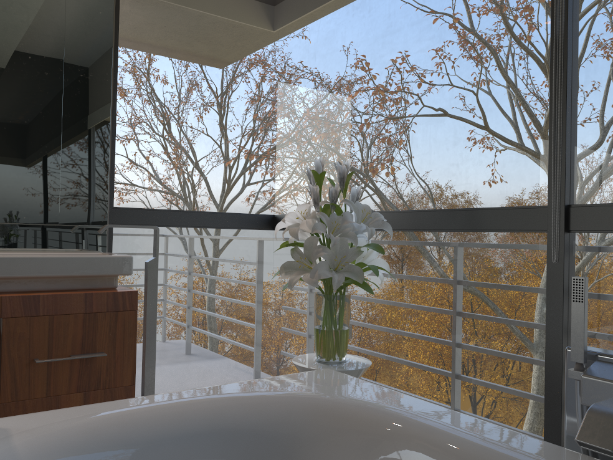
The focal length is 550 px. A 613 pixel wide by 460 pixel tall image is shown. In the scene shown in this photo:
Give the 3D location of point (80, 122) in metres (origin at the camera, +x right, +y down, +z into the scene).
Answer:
(-1.09, -0.52, 2.67)

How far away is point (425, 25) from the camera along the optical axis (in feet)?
15.0

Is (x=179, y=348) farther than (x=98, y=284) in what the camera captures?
Yes

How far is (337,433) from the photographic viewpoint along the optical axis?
147cm

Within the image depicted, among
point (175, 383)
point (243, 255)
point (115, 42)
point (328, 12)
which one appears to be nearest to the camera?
point (115, 42)

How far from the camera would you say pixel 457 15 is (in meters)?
4.32

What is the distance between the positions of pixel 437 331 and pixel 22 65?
3584 cm

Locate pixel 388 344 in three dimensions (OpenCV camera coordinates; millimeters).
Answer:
(7506, 10470, 50605)

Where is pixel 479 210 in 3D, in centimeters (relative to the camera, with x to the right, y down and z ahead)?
(67, -8, 213)

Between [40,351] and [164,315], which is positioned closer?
[40,351]

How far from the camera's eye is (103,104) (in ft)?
8.95

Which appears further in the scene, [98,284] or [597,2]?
[597,2]

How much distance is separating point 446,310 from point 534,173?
7.90ft

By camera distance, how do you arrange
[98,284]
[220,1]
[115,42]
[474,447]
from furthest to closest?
[220,1], [115,42], [98,284], [474,447]

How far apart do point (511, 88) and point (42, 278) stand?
12360 millimetres

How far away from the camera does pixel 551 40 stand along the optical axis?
1.88 meters

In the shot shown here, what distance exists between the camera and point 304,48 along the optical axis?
5779mm

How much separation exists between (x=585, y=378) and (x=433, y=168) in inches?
131

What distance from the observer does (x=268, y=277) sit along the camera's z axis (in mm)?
5944

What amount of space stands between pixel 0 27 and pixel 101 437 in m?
2.00

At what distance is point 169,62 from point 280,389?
4.82 metres

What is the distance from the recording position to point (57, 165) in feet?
8.51

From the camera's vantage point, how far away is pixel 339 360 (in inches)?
82.0
